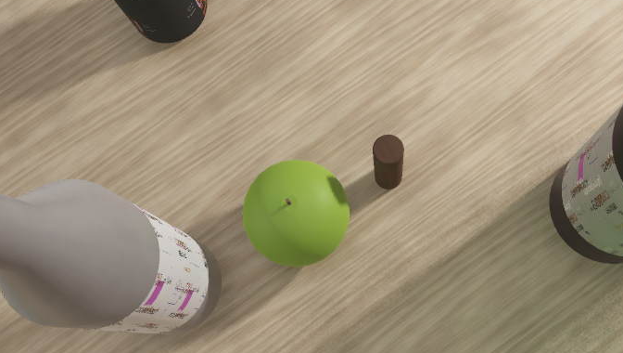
Estimate, in the real 3D scene, the distance from the cylinder at (387, 161) to the bottle at (80, 256). Use m. No need to be exact. Answer in JSON. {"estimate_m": 0.22}
Does the cylinder at (387, 161) lie farther from the camera than the bottle at (80, 256)? Answer in JSON. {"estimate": true}
depth of point (29, 178)
Use m. No need to be exact. Answer in JSON. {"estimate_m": 0.58}
